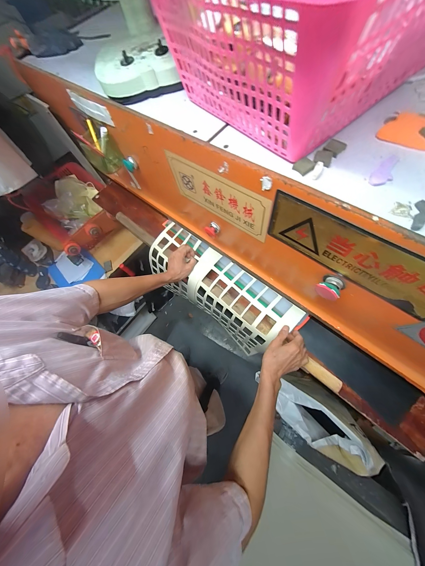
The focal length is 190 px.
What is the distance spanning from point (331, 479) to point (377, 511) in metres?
0.147

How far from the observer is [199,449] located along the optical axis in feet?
1.231

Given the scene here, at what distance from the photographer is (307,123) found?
0.758ft

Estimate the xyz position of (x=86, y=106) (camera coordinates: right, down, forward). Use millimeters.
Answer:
(-331, -464, 491)

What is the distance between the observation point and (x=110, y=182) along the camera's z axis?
36.95 inches

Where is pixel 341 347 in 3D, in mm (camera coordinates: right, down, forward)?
(352, 176, 511)

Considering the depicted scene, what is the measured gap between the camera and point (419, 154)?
25.6 cm

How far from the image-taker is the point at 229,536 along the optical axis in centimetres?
23.3

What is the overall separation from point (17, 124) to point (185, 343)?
1.696 metres

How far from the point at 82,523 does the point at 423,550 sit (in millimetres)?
1080

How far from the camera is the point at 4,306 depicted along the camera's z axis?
261 millimetres

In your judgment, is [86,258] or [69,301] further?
[86,258]

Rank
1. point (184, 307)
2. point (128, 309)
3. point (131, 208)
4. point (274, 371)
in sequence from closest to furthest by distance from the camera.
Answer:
point (274, 371)
point (131, 208)
point (128, 309)
point (184, 307)

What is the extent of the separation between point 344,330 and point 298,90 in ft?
1.539

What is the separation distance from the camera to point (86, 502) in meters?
0.159

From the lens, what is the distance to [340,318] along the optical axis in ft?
1.522

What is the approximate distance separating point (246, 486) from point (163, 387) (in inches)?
8.20

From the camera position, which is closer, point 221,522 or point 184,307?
point 221,522

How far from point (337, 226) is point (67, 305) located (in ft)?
1.516

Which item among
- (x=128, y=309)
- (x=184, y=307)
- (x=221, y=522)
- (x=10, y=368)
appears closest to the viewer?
(x=10, y=368)

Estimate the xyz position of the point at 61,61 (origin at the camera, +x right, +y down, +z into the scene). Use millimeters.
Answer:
(-478, -704, 596)

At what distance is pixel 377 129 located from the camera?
11.26 inches

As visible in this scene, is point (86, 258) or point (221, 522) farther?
point (86, 258)
